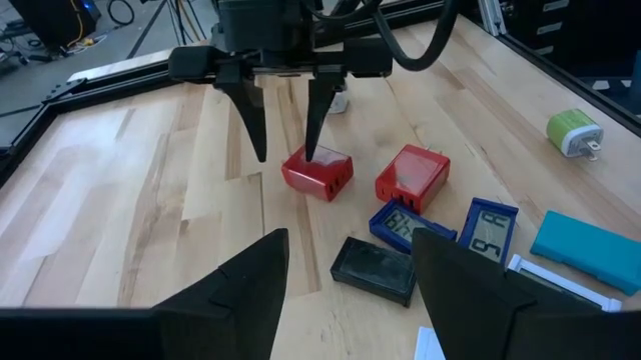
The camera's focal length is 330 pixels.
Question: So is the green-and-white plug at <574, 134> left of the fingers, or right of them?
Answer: Hmm, right.

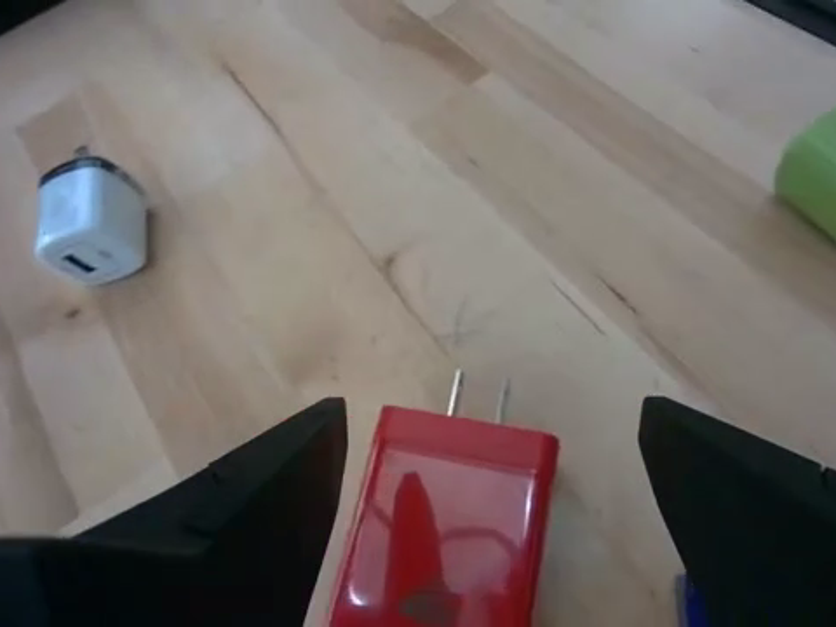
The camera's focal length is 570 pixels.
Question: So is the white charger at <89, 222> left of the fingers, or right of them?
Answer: Hmm, left.

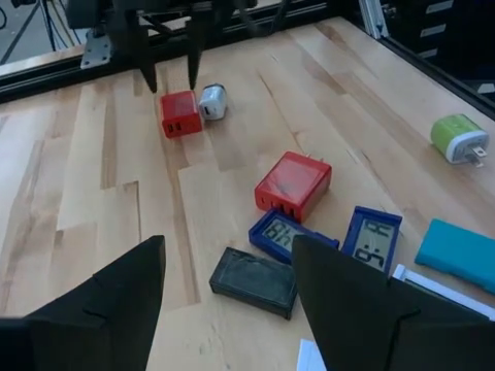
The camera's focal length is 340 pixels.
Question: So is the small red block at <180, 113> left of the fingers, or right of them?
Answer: Hmm, left.

